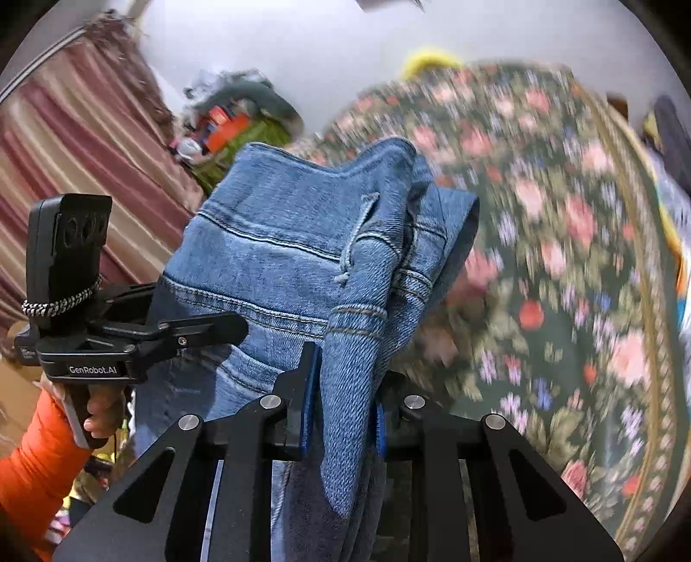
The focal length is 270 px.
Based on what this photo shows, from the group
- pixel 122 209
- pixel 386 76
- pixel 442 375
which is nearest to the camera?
pixel 442 375

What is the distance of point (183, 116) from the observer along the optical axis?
138.0cm

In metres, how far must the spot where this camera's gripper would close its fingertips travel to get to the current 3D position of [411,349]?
0.096

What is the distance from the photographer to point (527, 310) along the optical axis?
0.188 meters

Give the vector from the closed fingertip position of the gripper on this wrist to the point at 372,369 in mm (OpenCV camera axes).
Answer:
(11, -8, -43)

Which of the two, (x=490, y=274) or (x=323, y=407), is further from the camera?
(x=490, y=274)

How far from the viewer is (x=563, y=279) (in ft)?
0.622

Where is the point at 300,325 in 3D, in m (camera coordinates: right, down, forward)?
(-0.019, 0.020, 0.132)

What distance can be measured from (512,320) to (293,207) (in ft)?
0.639

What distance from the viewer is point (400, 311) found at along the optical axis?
103 mm

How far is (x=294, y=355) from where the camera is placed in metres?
0.127

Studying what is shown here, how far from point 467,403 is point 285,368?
12.3cm

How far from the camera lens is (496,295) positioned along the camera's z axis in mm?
201

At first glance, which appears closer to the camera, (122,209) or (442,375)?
(442,375)

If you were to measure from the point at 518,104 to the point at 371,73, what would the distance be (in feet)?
3.605

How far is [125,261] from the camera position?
120.8cm

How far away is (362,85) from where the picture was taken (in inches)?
44.64

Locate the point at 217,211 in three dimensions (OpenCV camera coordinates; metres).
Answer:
(-0.084, -0.052, 0.168)

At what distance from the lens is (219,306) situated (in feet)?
0.505

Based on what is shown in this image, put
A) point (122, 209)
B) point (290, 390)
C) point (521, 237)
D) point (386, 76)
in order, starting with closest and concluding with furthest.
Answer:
point (290, 390) < point (521, 237) < point (386, 76) < point (122, 209)

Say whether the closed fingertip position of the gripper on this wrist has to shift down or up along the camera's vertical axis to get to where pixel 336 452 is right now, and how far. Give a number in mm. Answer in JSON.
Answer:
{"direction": "down", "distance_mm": 20}

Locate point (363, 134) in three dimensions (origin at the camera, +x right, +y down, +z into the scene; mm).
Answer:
(58, -341, 530)

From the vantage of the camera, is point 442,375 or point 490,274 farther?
point 490,274

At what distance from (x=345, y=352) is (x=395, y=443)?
0.035 m

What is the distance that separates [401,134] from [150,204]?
1.586m

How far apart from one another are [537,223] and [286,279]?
245 millimetres

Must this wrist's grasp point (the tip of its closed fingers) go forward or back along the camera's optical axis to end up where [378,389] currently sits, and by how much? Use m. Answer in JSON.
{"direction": "back", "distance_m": 0.042}
